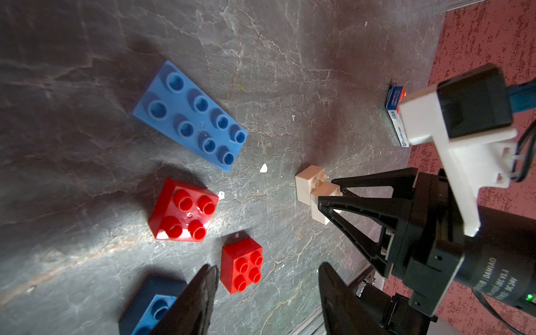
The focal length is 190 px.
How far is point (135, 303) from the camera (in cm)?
12.2
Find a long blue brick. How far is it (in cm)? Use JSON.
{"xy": [190, 115], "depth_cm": 10.9}
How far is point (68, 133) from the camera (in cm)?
9.0
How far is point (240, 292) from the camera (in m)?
0.194
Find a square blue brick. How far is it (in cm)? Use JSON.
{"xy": [153, 307], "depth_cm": 11.5}
